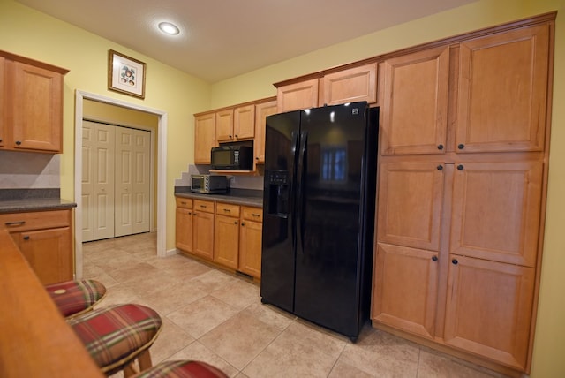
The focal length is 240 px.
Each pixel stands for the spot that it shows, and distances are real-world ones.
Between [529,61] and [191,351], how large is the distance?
2.75m

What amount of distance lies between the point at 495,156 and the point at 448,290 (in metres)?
0.90

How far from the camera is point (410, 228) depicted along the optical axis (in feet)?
5.64

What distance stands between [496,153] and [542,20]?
0.74 meters

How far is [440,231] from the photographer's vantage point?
1630mm

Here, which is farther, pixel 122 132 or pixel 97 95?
pixel 122 132

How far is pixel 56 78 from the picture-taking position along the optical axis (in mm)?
2221

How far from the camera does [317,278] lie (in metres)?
1.90

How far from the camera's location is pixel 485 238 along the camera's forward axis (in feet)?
4.90

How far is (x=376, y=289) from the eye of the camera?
186 cm

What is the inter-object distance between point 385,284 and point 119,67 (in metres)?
3.63

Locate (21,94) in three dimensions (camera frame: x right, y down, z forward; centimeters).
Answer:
(-224, -81, 207)

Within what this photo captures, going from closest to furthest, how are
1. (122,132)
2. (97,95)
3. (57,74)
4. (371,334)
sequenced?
(371,334) < (57,74) < (97,95) < (122,132)

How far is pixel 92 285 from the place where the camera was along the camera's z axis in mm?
1164

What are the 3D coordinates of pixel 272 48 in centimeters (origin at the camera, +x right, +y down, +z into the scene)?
(-12, -165, 282)

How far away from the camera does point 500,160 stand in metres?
1.45

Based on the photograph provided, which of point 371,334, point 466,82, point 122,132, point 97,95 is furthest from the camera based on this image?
point 122,132

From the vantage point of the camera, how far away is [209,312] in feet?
6.98

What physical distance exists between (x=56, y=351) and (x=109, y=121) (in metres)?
4.68

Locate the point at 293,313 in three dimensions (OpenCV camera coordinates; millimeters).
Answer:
(95, 1072, 2066)

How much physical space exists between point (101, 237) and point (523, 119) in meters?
5.46

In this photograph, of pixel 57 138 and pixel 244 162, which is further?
pixel 244 162

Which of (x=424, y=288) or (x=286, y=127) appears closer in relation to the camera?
(x=424, y=288)
